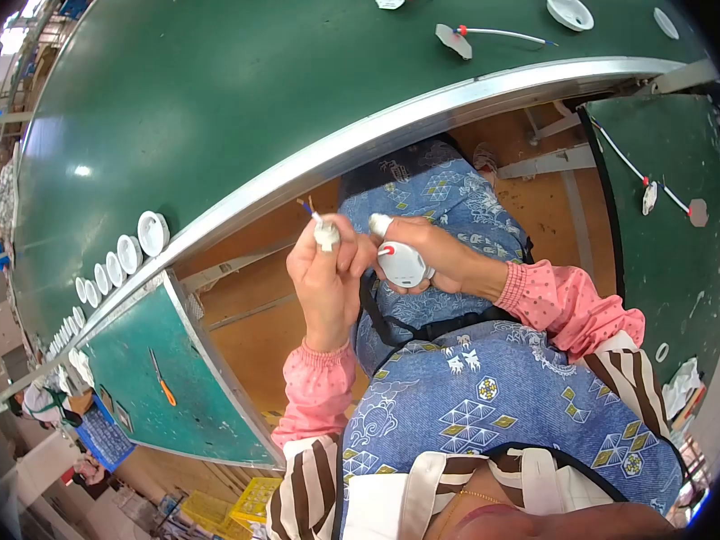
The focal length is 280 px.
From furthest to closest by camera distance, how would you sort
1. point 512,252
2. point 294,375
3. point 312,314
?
point 512,252
point 294,375
point 312,314

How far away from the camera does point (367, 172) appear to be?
1.673 ft

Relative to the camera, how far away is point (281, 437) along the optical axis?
325mm

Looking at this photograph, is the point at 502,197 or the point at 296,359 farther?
the point at 502,197

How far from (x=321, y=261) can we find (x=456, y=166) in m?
0.373

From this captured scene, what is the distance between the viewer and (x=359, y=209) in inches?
19.71

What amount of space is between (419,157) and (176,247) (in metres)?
0.475

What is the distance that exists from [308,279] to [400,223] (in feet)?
0.372

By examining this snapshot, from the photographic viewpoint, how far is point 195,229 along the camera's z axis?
1.097 ft

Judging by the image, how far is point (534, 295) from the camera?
26.6 cm

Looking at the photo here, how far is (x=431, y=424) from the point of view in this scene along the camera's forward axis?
0.210 m

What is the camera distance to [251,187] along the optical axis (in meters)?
0.309

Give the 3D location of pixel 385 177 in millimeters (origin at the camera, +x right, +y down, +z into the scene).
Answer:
(50, -179, 512)

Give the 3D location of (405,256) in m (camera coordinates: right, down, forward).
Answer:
(0.049, -0.014, 0.295)

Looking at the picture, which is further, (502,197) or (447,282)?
(502,197)

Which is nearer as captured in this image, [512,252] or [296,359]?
[296,359]

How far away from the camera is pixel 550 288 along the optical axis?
9.90 inches

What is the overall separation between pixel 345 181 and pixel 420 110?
279mm

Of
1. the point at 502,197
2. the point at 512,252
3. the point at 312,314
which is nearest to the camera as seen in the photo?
the point at 312,314

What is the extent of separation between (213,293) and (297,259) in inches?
44.71

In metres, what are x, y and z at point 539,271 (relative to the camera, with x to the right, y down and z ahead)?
(0.202, 0.000, 0.264)

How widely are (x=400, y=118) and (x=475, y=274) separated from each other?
0.594ft

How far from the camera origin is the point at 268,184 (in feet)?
0.995
